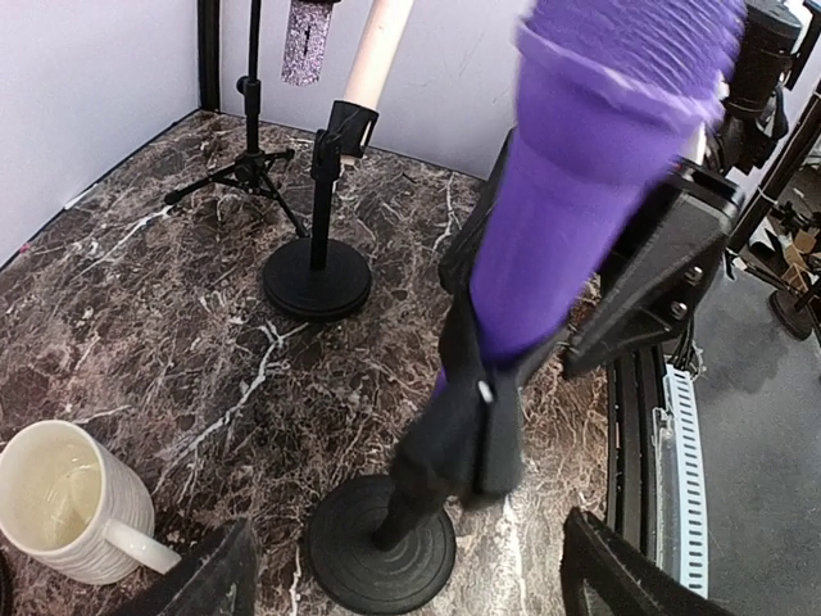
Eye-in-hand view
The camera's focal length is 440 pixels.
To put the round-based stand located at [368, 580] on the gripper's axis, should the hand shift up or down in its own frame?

down

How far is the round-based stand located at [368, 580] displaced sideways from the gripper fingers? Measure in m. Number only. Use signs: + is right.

-0.025

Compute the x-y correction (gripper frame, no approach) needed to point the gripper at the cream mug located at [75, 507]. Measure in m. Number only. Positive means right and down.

-0.247, 0.148

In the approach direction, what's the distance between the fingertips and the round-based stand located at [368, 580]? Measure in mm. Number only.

104

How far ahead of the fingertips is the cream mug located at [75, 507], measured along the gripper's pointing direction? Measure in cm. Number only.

10.0

